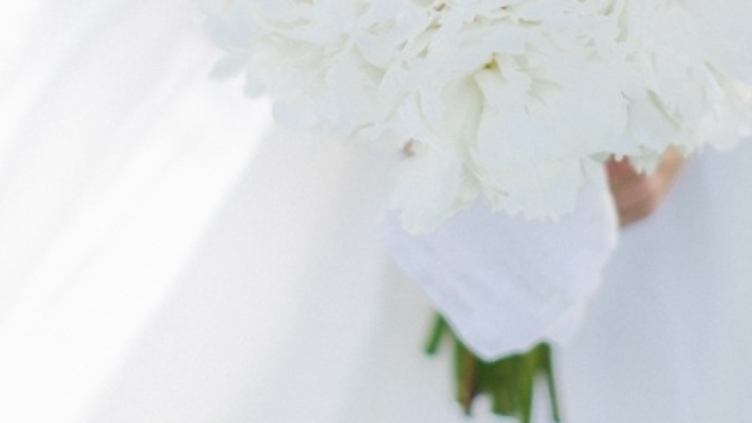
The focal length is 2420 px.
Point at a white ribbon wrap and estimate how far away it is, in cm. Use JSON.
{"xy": [510, 270], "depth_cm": 103.5}
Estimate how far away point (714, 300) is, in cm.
117.0
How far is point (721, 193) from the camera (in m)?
1.195
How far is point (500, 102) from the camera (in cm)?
90.4
